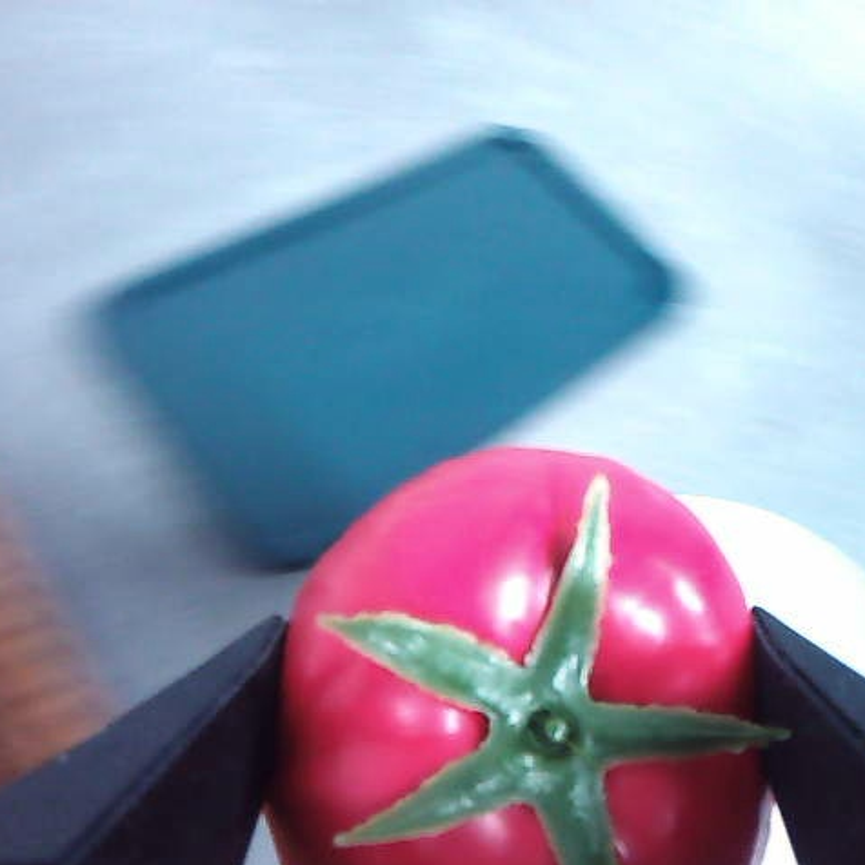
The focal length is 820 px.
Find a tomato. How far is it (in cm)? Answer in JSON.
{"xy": [457, 595], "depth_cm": 10.7}
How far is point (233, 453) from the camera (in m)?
0.34
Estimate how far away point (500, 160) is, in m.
0.48
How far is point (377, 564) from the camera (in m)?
0.11
